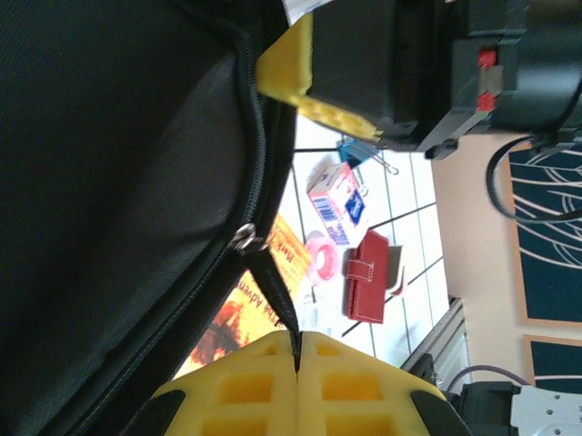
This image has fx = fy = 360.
Of point <404, 337> and point <529, 78>, the one in front from the camera's view is point <529, 78>.
Comparing how far point <536, 17> and point <201, 377> are from the camera, the farther is point <536, 17>.
When point <398, 140> and point <368, 176> are compared by distance to the camera, the closer is point <398, 140>.
The straight-line distance between point <201, 377> and point <398, 140> is 13.7 cm.
Seen from the camera, point <362, 34> lies at a depth of 14.5 cm.
The real-world distance between point <368, 176> and point <362, 34> is approximately 32.4 cm.
